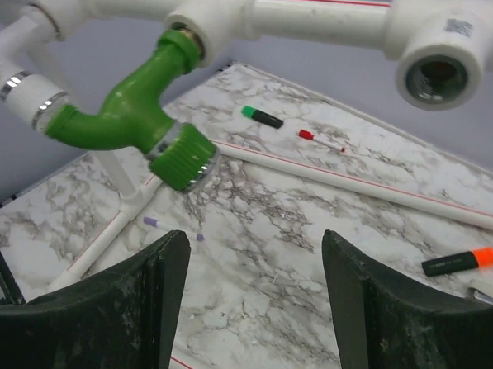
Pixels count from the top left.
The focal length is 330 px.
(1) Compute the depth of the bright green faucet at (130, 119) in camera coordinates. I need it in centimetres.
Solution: 17.0 centimeters
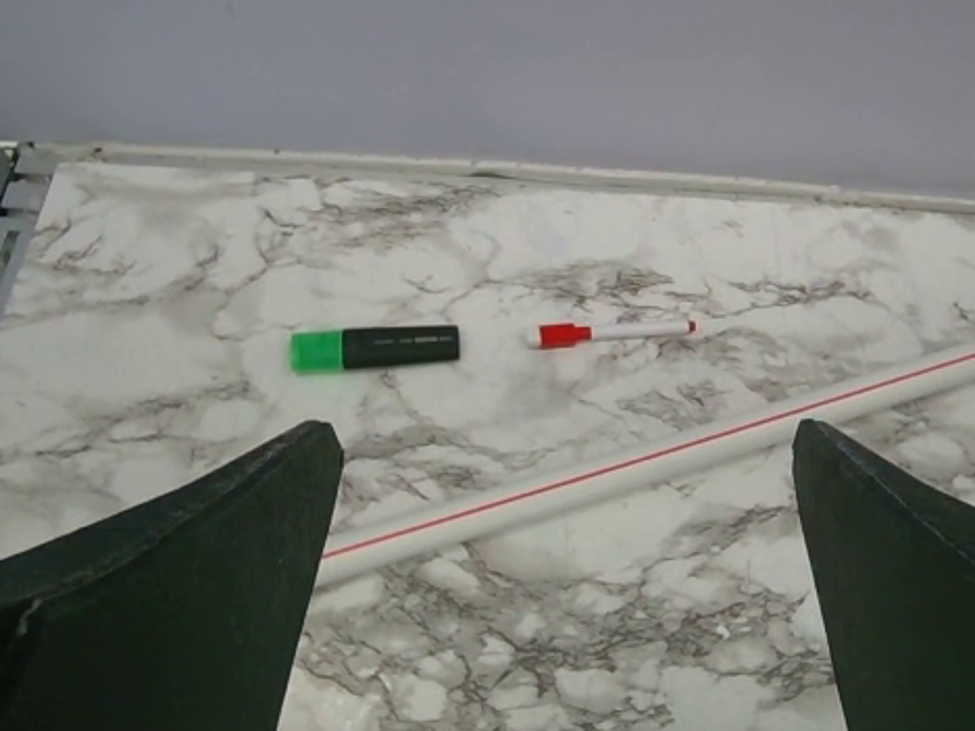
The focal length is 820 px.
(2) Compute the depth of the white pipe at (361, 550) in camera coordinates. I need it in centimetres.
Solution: 47.3 centimeters
